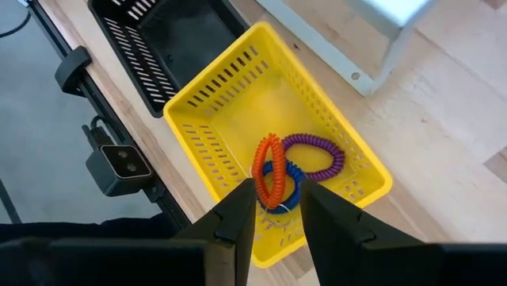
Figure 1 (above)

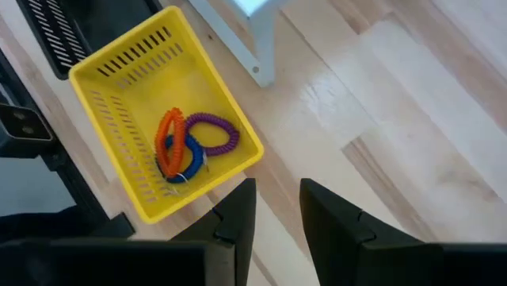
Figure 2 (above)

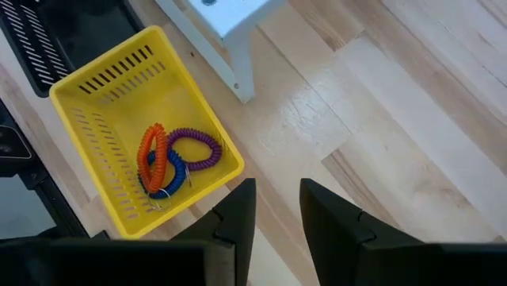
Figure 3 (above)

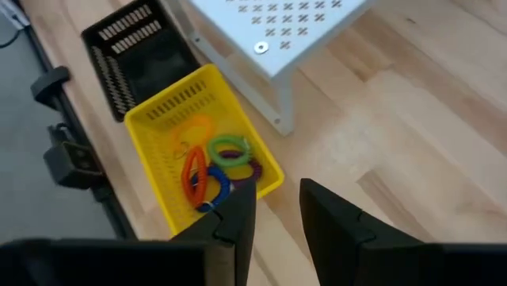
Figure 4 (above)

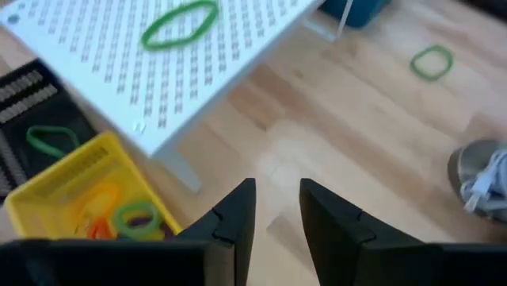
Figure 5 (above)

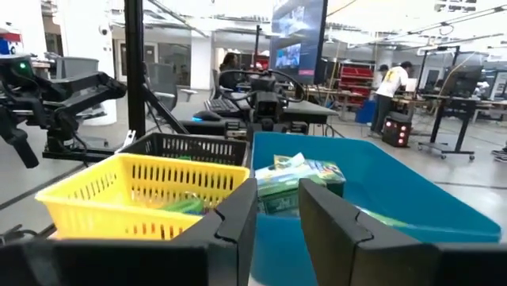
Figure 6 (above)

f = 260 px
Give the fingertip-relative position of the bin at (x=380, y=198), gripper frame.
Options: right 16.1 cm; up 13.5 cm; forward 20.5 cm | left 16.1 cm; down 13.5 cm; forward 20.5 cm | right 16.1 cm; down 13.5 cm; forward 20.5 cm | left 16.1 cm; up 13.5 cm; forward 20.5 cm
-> right 16.1 cm; down 13.5 cm; forward 20.5 cm
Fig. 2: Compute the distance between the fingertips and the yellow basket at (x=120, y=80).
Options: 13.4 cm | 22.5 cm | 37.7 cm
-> 22.5 cm
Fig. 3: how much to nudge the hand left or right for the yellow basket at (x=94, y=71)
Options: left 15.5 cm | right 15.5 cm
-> left 15.5 cm
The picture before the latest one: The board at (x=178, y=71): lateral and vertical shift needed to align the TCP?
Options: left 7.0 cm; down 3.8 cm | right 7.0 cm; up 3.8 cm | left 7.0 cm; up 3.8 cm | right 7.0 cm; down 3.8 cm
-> left 7.0 cm; up 3.8 cm
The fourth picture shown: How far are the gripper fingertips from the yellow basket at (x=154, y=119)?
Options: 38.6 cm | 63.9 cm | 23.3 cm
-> 23.3 cm
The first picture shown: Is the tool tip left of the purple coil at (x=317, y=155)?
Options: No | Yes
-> Yes
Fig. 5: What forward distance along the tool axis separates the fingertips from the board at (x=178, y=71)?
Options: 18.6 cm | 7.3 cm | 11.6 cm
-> 11.6 cm
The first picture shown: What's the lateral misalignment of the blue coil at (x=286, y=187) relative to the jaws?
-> right 2.0 cm
